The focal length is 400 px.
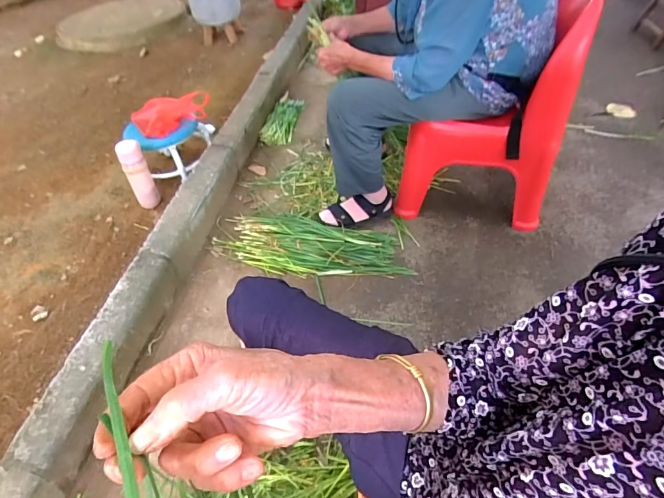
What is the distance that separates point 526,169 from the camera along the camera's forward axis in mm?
1077

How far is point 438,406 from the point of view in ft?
0.977

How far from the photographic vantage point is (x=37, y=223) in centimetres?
137.6

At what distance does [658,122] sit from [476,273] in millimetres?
1098

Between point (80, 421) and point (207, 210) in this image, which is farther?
point (207, 210)

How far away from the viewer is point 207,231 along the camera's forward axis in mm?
1281

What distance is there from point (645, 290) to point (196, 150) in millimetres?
1782

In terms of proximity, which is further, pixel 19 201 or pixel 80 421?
pixel 19 201

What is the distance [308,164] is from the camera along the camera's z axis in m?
1.577

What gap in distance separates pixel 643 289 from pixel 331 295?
921mm

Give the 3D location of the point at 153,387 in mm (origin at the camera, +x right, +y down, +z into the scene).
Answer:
(-97, 75, 213)

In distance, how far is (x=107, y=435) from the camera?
0.183 m

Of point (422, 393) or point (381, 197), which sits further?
point (381, 197)

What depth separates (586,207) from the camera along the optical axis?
1302 millimetres

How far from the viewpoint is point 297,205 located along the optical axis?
140.9 centimetres

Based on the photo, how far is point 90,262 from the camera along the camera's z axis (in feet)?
3.976

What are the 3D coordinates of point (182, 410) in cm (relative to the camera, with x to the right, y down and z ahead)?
(-7.2, 7.8, 18.9)

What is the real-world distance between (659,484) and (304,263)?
102.4 centimetres

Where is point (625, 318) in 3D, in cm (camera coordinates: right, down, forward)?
(15.9, 3.8, 22.6)

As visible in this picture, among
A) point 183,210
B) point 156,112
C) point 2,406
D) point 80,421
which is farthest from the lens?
point 156,112

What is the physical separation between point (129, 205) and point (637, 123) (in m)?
1.957

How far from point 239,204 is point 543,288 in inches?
38.92

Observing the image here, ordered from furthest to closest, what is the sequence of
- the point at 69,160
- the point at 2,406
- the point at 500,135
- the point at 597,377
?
the point at 69,160 → the point at 500,135 → the point at 2,406 → the point at 597,377
